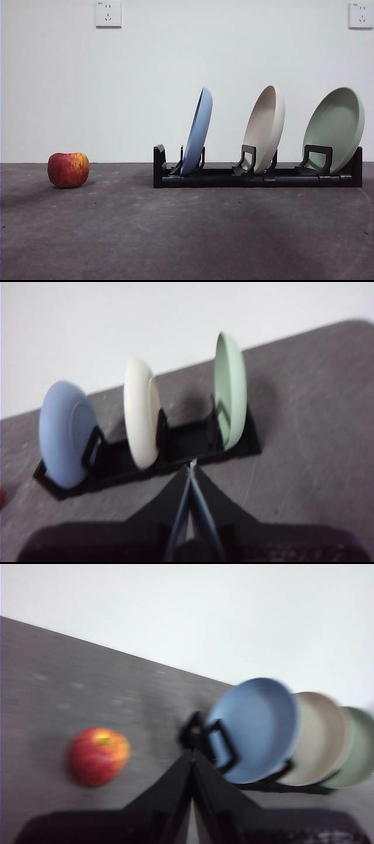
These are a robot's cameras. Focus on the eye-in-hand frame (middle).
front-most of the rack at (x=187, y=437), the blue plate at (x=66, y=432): The blue plate.
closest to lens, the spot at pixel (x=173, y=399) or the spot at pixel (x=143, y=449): The spot at pixel (x=143, y=449).
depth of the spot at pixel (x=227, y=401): 0.473 metres.
